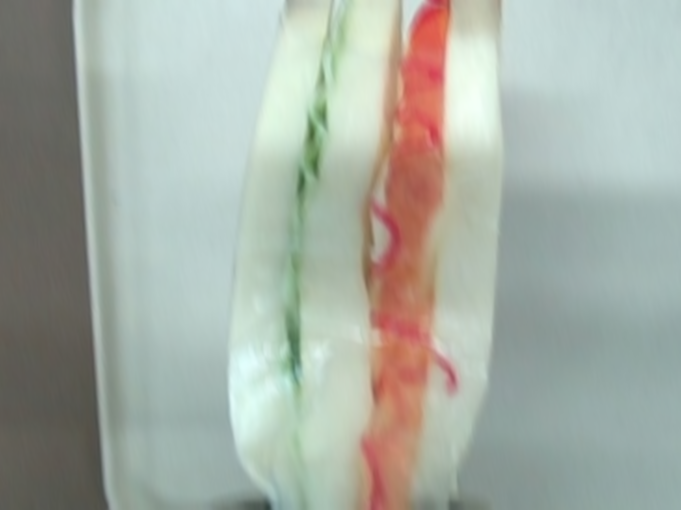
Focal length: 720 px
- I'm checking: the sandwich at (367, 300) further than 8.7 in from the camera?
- No
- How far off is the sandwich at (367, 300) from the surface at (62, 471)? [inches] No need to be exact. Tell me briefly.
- approx 11 in
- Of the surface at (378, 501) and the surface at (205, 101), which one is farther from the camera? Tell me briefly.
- Farther: the surface at (205, 101)
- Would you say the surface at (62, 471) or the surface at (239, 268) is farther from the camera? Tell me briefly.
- The surface at (62, 471).
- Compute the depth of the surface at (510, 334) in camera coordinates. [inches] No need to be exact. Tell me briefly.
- Estimated at 12 in.
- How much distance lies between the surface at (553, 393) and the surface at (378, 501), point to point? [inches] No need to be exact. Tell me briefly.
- Somewhere around 9 in.
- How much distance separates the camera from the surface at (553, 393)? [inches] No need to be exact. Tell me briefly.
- The camera is 12 in from the surface at (553, 393).
